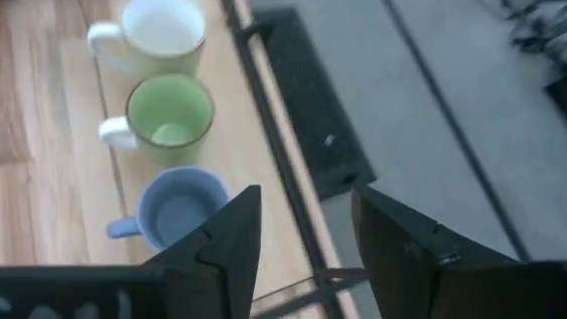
**the depth at the green-inside mug at column 164, row 124?
[1] 15.1 in
[2] 6.9 in**
[1] 15.1 in

**In the robot's wrist image, does the tool tip move up or down to aim at the blue-grey mug at column 186, row 195?
[1] up
[2] down**
[2] down

**Looking at the gripper, is the handle at column 114, row 132 off to its left or its right?
[1] left
[2] right**
[1] left

